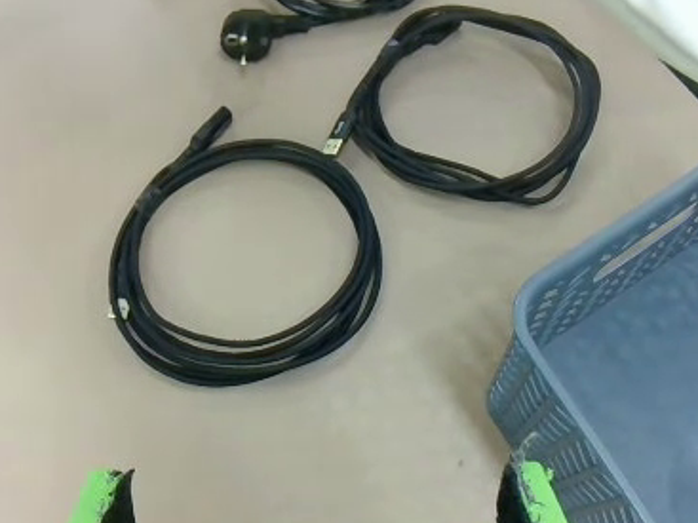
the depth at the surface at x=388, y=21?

about 51.2 centimeters

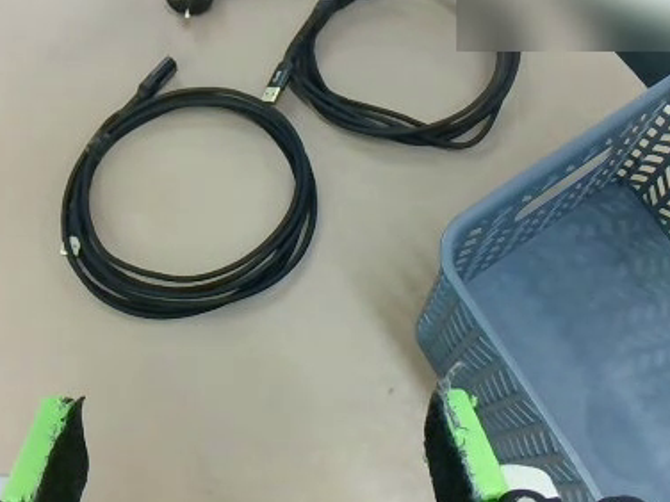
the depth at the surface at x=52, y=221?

about 40.5 centimeters

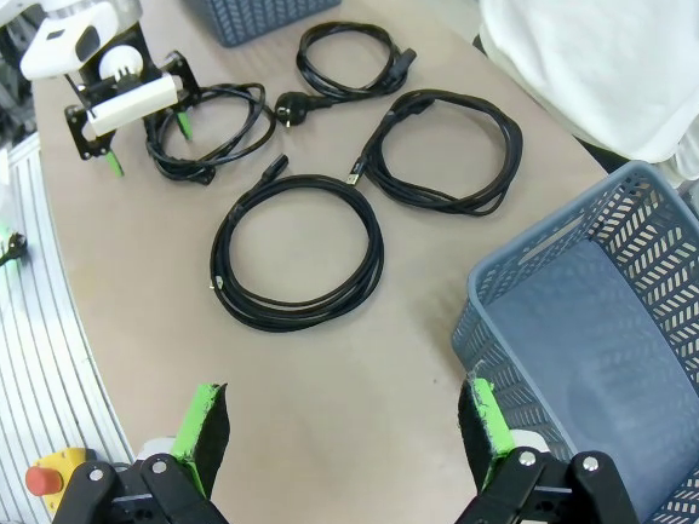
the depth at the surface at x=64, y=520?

about 6.4 centimeters

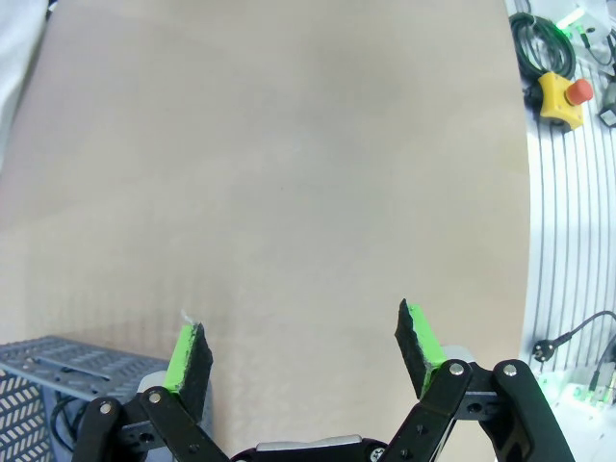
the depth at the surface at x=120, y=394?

about 19.1 centimeters

